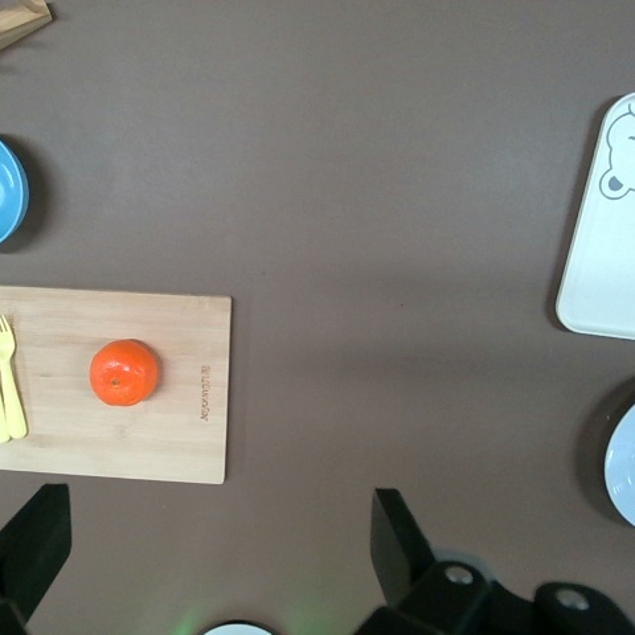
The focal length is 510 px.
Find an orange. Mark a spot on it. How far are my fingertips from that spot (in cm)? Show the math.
Where the fingertips would meet: pixel (222, 517), depth ~ 16.4 cm
Orange: pixel (125, 367), depth ~ 55.6 cm
Ahead = object depth - fingertip depth = 55.6 - 16.4 = 39.2 cm
Right of the fingertips ~ -13.0 cm
Down from the fingertips ~ -1.5 cm
Straight-line distance = sqrt(ahead**2 + right**2 + down**2) = sqrt(39.2**2 + (-13.0)**2 + (-1.5)**2) = 41.3 cm
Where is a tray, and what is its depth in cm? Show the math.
Position in the image: (615, 291)
Edge pixels: (615, 103), (615, 336)
Span in the image = 336 - 103 = 233 px
Real span ~ 26.1 cm
Distance = focal length * real span / span in the image = 510 * 26.1 / 233 = 57.1 cm
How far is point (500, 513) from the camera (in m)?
0.656
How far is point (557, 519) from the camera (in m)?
0.655
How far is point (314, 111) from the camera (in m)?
0.564
